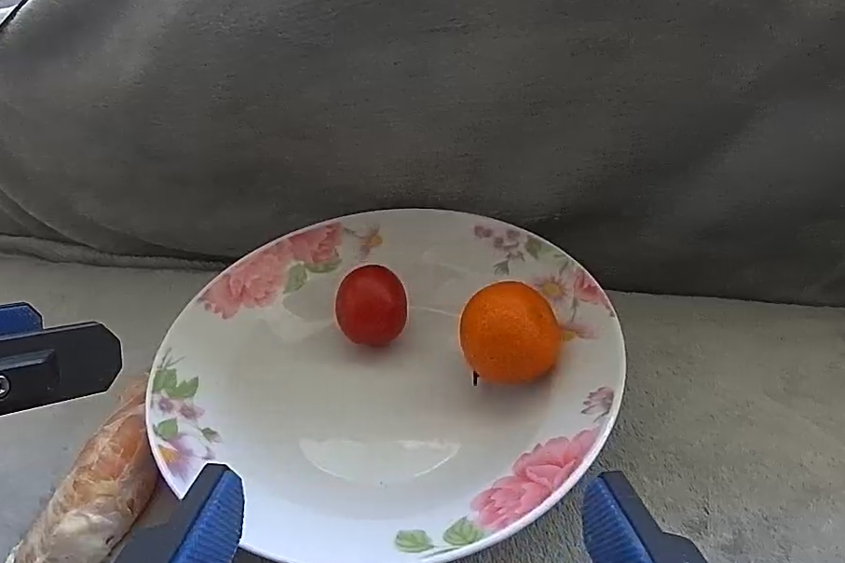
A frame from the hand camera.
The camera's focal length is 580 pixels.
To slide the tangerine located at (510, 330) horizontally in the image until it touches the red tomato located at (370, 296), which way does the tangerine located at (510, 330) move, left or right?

left

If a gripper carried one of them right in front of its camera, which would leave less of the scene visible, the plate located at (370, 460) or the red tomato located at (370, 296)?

the plate

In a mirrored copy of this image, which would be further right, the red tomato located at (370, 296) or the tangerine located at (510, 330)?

the red tomato

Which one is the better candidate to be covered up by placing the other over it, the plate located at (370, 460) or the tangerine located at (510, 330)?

the tangerine

